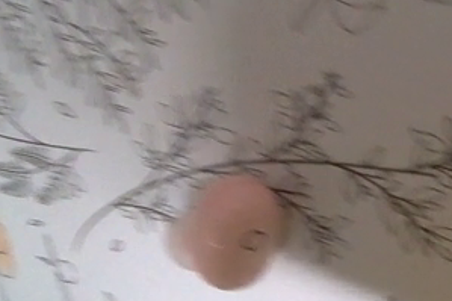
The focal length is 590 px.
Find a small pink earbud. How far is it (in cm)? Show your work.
Location: (232, 230)
Endpoints: (198, 276), (264, 185)
Span in pixels = √((264 − 198)² + (276 − 185)²) = 112 px
True span ≈ 2.2 cm
Depth = focal length × true span ÷ span in pixels = 590 × 2.2 ÷ 112 = 11.6 cm
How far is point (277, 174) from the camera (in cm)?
11.0
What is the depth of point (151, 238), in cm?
13.2
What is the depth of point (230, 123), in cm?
11.3
